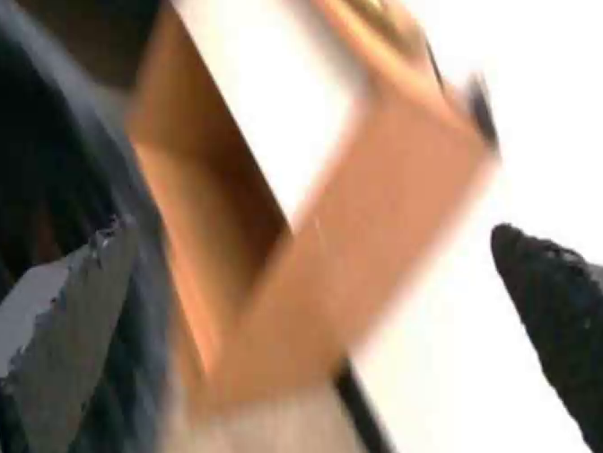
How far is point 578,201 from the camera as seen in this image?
617mm

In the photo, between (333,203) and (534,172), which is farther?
(534,172)

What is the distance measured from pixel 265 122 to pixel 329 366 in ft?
1.120

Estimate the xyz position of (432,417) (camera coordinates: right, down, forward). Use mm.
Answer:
(218, 240, 737)

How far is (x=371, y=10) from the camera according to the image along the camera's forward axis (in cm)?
52.1

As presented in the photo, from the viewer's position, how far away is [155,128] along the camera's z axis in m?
0.758

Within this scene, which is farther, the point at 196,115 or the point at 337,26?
the point at 196,115

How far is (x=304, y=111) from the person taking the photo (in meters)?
0.498

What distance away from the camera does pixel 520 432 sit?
25.70 inches

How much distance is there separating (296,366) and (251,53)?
1.143 feet

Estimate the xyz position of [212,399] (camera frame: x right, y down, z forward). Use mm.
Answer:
(-127, 183, 609)

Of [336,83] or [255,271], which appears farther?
[255,271]

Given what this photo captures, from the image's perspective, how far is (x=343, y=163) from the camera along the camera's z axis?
1.474ft

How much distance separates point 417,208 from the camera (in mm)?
564

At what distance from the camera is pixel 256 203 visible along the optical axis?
0.917 meters

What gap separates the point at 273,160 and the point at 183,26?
0.937ft

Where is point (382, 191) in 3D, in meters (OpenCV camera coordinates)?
(0.092, -0.030, 0.504)

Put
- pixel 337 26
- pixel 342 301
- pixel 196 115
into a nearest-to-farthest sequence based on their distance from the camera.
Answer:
pixel 337 26 → pixel 342 301 → pixel 196 115

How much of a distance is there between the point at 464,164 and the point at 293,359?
1.027 ft

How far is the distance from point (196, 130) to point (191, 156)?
0.047 metres

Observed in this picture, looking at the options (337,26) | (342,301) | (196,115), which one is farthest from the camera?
(196,115)

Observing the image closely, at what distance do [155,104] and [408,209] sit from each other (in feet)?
1.469

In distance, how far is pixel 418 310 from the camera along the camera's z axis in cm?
75.5
